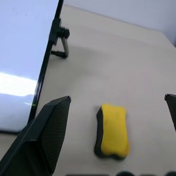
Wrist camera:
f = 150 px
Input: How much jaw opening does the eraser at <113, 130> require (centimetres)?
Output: 3.8 cm.
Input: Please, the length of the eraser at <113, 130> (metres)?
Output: 0.067 m.
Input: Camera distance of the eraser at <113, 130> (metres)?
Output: 0.177 m.
